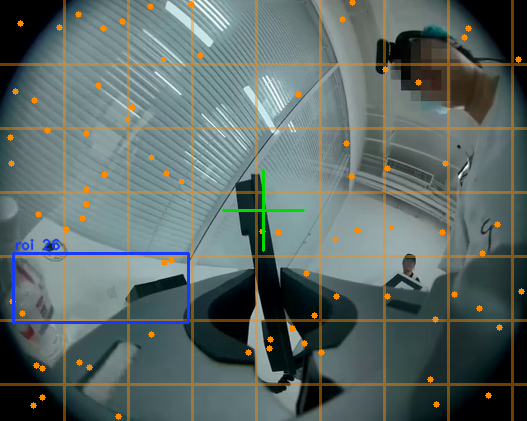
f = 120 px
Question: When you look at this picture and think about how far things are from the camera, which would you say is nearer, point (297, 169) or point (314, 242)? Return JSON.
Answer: {"result": "point (297, 169)"}

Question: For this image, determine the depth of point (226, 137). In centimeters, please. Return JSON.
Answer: {"result_cm": 37.1}

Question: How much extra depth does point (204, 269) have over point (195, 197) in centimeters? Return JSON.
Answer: {"result_cm": 7.1}

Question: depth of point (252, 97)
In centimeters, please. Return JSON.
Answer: {"result_cm": 36.0}

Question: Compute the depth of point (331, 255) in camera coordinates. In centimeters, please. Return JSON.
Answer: {"result_cm": 198.1}

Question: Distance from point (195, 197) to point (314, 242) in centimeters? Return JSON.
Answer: {"result_cm": 162.7}

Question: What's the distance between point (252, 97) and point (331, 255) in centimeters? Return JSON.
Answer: {"result_cm": 237.9}

